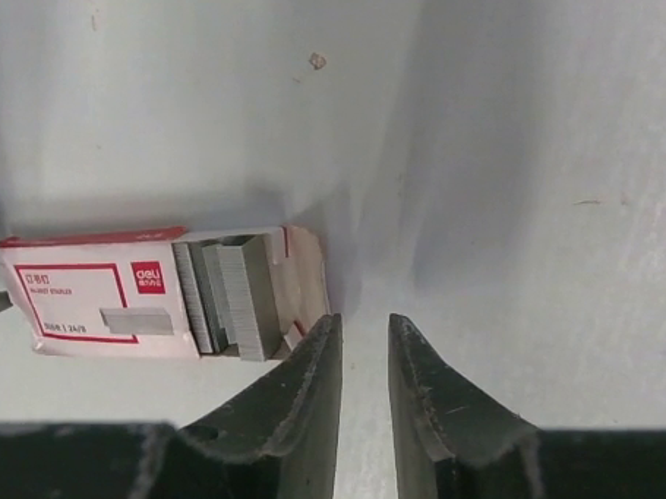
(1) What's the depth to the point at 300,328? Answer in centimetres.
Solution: That's 15.5 cm.
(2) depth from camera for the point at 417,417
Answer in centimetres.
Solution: The camera is 8.2 cm from the point at 417,417.
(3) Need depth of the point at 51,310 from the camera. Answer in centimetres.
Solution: It's about 17.6 cm away.
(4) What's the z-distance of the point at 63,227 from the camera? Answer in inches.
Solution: Its depth is about 7.1 in.
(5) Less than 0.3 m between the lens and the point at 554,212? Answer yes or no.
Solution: yes
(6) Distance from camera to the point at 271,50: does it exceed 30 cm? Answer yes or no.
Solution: no
